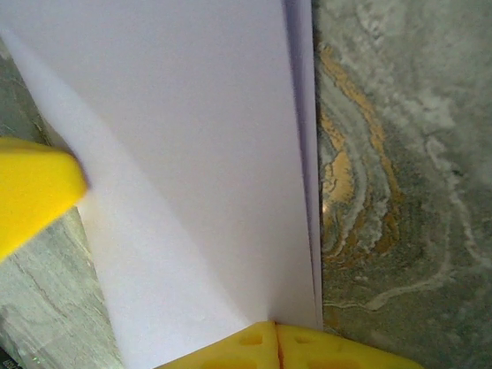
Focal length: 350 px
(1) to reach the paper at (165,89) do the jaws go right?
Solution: no
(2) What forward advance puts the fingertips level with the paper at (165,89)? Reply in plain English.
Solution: Only counting the approach direction, the paper at (165,89) is forward of the fingertip plane by 0.3 inches.
